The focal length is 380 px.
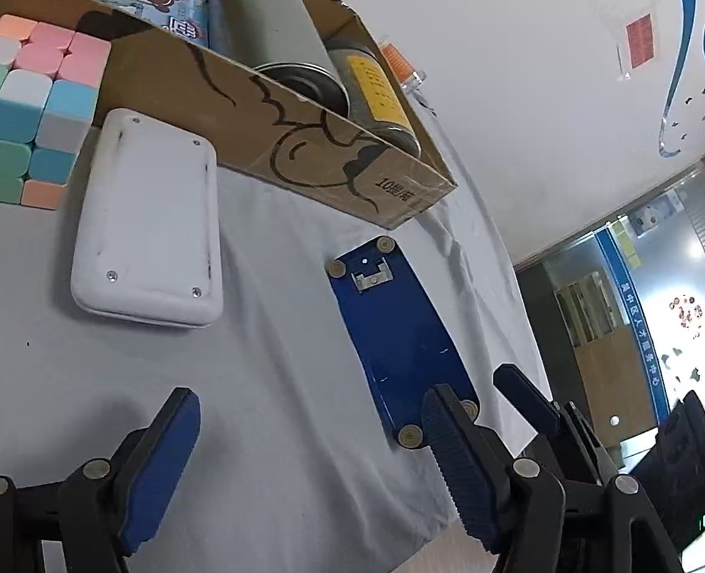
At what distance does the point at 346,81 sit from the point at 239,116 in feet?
0.395

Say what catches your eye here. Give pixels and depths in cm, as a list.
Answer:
- cardboard box (248, 108): 19.8 cm
- grey can (273, 28): 21.2 cm
- yellow-label can (375, 96): 27.9 cm

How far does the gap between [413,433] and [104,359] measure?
19.2 centimetres

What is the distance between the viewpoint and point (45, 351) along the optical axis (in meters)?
0.112

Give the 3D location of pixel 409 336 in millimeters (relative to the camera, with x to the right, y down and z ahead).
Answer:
(38, 33, 252)

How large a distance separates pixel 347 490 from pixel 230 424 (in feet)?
0.261

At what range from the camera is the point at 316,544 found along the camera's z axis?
0.526ft

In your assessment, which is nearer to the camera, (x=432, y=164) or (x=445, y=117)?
(x=432, y=164)

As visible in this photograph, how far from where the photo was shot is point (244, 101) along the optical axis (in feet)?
0.629

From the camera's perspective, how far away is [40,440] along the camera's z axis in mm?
95

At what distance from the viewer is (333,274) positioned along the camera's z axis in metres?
0.270

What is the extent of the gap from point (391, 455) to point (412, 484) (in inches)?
1.15

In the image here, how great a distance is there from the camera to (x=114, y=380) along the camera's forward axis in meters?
0.131

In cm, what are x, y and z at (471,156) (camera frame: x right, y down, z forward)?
(45.2, -47.6, 132.0)

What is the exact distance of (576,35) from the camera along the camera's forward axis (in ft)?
2.657

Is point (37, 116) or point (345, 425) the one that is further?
point (345, 425)

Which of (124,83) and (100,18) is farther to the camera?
(124,83)

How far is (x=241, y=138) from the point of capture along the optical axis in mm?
219
